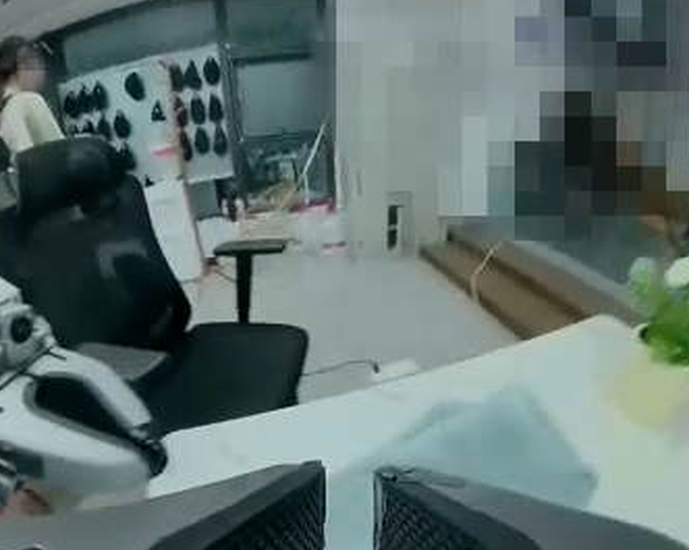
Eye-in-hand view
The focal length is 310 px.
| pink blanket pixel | not in the image |
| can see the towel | Y |
